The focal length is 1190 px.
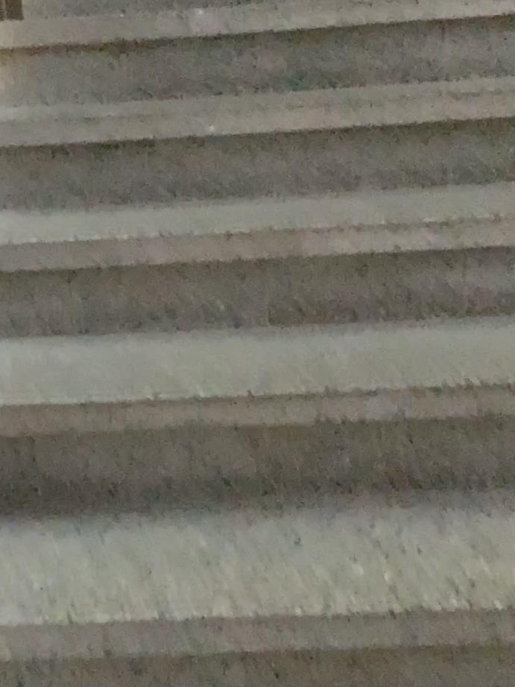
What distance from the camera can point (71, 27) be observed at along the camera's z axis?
241cm

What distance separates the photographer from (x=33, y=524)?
1.59 metres

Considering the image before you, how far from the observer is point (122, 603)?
136cm

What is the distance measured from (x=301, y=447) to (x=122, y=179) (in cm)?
78

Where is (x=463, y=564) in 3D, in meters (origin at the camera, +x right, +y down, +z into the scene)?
(0.24, 0.26, 1.40)

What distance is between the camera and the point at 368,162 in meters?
2.15

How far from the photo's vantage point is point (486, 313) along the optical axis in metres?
1.79

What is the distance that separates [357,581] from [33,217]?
0.89m

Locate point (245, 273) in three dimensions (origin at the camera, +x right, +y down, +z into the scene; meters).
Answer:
(-0.02, -0.11, 1.85)

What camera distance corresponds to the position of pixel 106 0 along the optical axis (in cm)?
258

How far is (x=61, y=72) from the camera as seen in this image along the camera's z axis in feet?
7.87

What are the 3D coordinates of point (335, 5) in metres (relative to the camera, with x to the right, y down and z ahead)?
(0.16, -0.69, 2.49)

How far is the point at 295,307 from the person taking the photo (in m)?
1.84

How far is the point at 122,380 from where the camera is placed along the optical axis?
1.64 m
